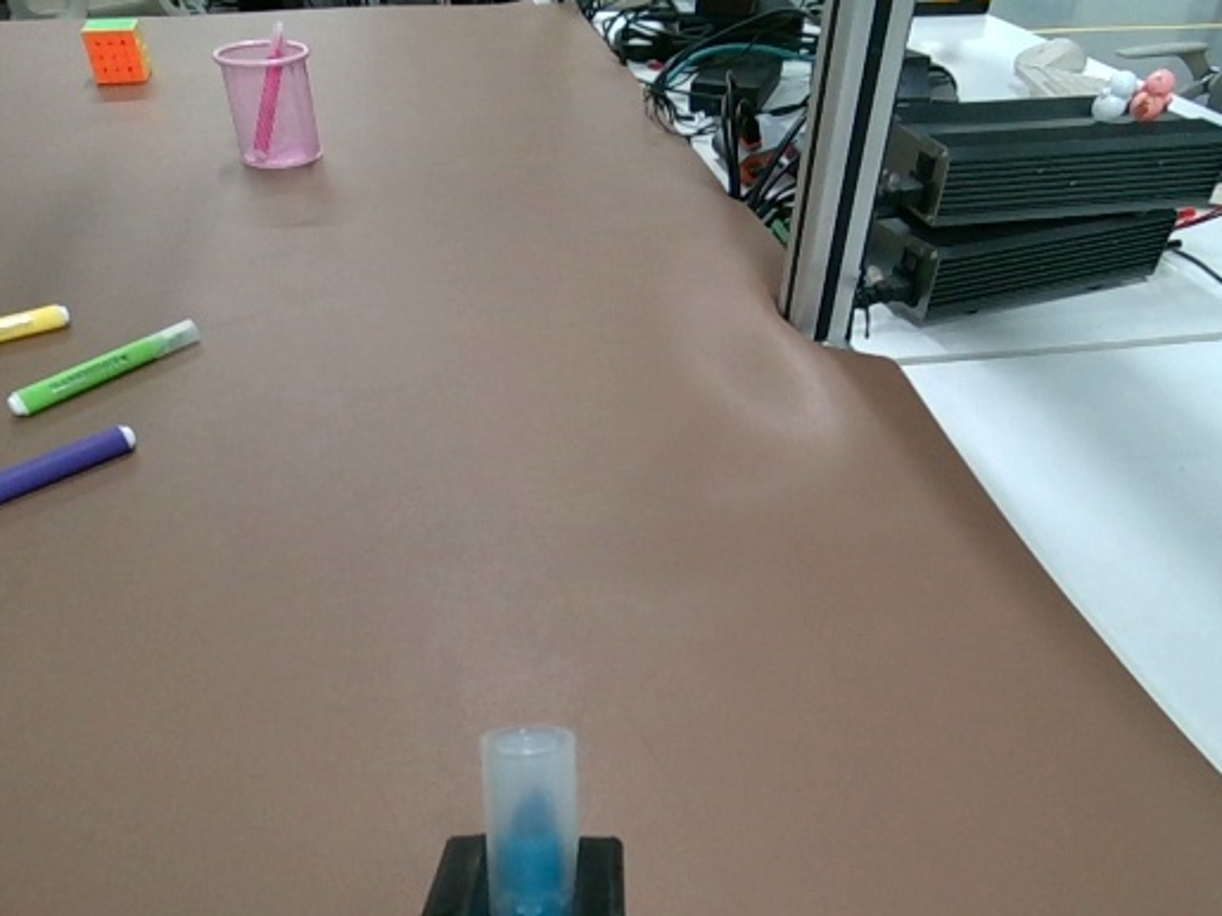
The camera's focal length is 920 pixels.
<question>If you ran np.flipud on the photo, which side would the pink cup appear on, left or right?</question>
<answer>left</answer>
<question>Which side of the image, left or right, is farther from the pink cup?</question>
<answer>right</answer>
